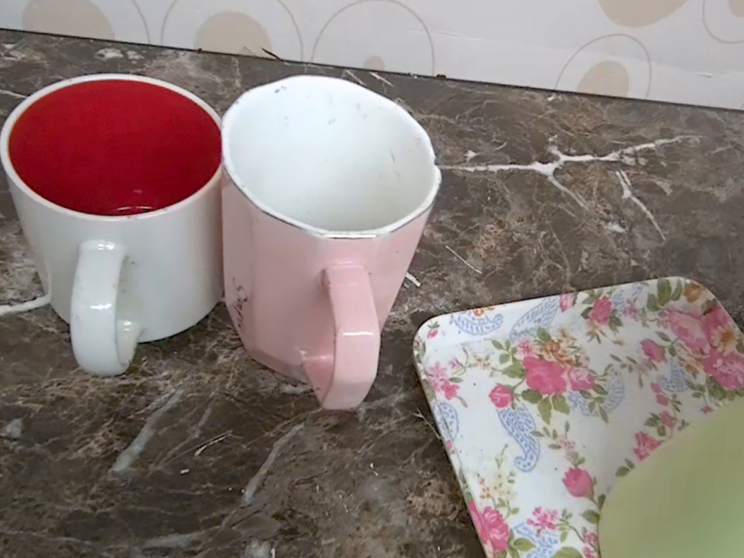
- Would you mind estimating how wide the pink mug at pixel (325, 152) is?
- About 2.7 inches
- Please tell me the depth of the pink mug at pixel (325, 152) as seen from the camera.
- About 10.5 inches
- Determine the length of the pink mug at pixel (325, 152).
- About 4.6 inches
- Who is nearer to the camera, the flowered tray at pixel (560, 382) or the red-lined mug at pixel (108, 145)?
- The red-lined mug
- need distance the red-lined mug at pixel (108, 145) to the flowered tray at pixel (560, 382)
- About 9.9 inches
